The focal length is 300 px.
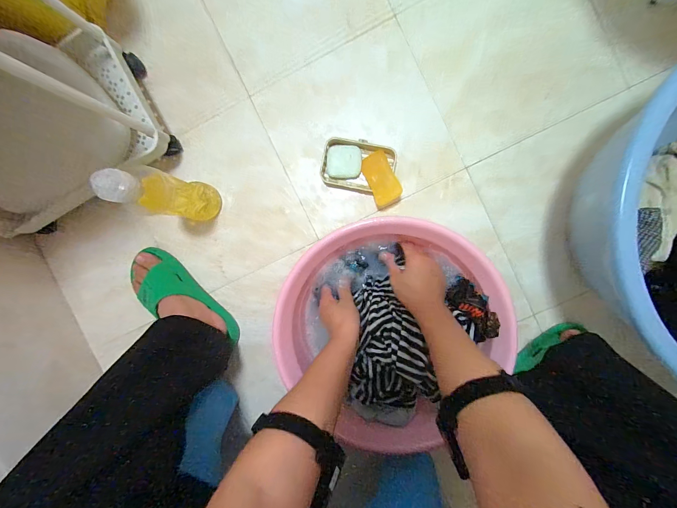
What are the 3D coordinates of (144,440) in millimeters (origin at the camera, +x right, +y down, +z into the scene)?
(-236, 226, 363)

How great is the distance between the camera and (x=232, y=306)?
1.960ft

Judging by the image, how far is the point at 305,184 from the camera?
56.5 cm

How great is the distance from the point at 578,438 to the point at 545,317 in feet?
0.675

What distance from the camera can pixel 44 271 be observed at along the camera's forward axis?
1.905 ft

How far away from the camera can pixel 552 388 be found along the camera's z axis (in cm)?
46.0

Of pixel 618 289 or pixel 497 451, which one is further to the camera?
pixel 618 289

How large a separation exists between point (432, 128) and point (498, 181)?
15.1 centimetres

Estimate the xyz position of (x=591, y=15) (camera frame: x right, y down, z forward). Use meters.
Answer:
(0.424, -0.399, 0.499)

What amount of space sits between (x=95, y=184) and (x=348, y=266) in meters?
0.359

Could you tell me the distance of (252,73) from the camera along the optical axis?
556 millimetres

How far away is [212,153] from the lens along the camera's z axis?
57.5 cm

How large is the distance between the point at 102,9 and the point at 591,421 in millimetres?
1042

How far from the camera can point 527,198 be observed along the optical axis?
1.692 feet

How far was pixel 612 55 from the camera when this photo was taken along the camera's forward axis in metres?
0.502

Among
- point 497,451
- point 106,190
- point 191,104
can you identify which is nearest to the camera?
point 497,451

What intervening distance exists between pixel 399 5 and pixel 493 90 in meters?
0.225

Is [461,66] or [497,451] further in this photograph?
[461,66]

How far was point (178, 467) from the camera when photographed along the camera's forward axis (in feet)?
1.214

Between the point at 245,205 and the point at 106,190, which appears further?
the point at 245,205

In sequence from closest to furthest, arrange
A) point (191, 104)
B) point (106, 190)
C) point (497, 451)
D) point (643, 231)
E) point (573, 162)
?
point (497, 451)
point (106, 190)
point (643, 231)
point (573, 162)
point (191, 104)

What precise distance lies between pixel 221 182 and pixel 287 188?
132 mm

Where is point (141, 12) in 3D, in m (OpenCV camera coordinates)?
(-0.369, -0.453, 0.561)
